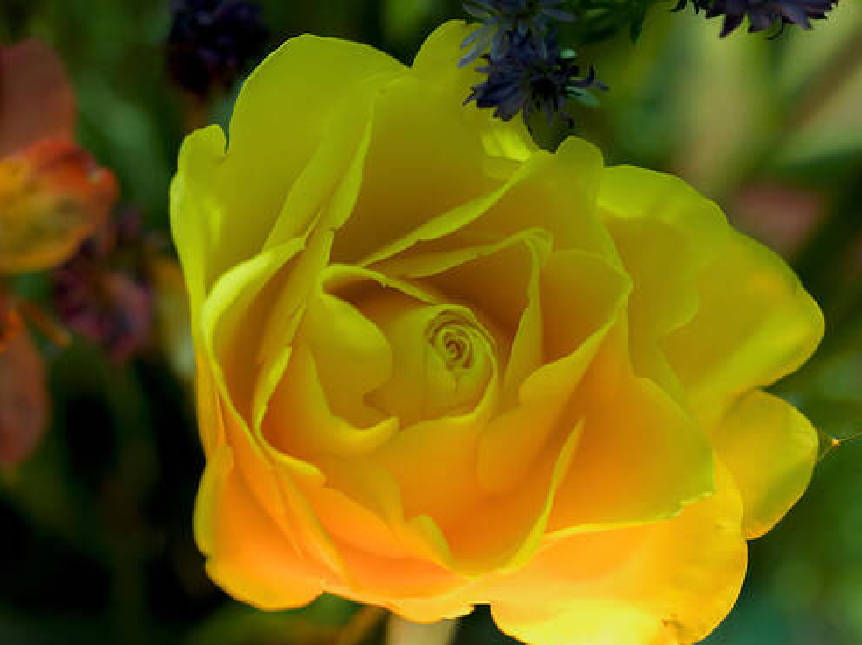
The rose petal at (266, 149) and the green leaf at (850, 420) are 3.4 in apart.
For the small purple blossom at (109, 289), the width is 0.8 in.
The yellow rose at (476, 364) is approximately 3.3 in in width.
